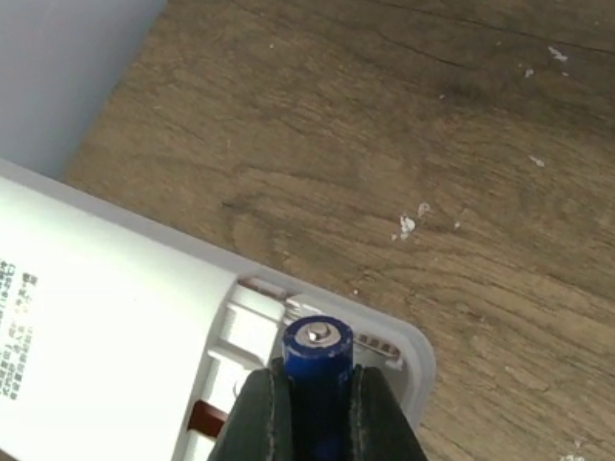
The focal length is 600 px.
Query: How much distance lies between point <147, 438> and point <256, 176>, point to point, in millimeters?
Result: ~348 mm
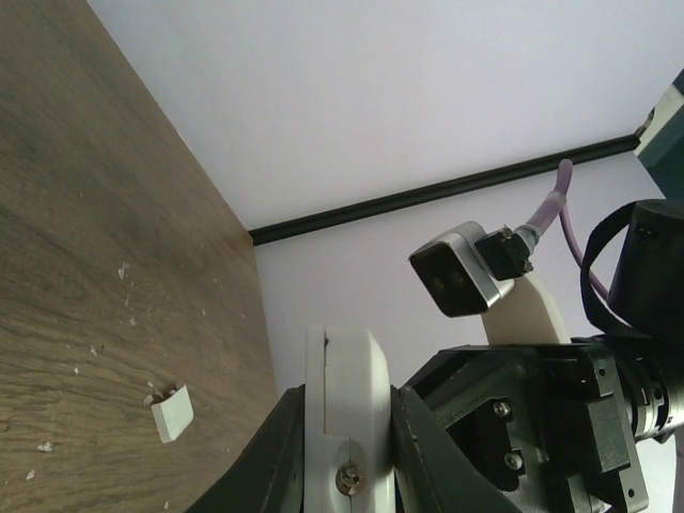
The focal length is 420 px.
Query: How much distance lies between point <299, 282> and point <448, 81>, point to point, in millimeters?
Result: ~506 mm
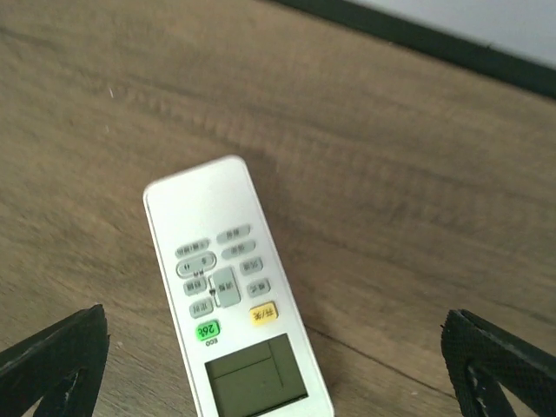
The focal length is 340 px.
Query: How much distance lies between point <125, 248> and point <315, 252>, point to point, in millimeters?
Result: ~100 mm
